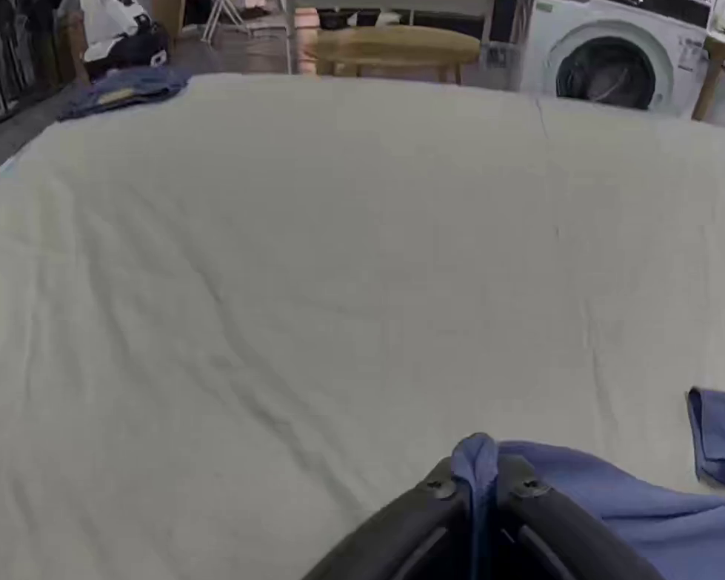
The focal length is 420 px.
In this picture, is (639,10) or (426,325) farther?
(639,10)

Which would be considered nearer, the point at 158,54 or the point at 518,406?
the point at 518,406

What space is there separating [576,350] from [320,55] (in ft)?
5.005

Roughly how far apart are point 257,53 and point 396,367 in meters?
3.664

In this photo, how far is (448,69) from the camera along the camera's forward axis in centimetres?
140.7

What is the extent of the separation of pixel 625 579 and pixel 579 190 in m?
0.517

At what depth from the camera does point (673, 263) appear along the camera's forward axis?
1.242 ft

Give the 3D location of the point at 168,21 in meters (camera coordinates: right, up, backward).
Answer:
(-2.337, 2.836, -3.827)

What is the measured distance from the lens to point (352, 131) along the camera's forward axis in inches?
24.00

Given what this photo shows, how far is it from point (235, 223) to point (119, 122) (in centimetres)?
45.9

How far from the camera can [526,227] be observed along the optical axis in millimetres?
433

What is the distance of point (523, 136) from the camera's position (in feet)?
1.961

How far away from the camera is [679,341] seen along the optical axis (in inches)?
12.12

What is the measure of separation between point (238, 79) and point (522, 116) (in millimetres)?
594

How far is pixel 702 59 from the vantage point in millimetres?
929

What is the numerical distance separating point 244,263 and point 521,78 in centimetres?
118.8

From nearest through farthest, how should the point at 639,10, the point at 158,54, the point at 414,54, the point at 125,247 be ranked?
the point at 125,247 → the point at 639,10 → the point at 414,54 → the point at 158,54

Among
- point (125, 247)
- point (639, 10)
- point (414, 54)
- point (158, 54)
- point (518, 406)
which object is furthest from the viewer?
point (158, 54)

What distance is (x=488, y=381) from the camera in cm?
30.6

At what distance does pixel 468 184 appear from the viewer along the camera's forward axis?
49.6 cm

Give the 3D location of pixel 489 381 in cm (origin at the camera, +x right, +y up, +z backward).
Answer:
(9.4, -7.1, -30.6)

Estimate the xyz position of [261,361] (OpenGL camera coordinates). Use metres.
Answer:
(-0.082, -0.055, -0.330)
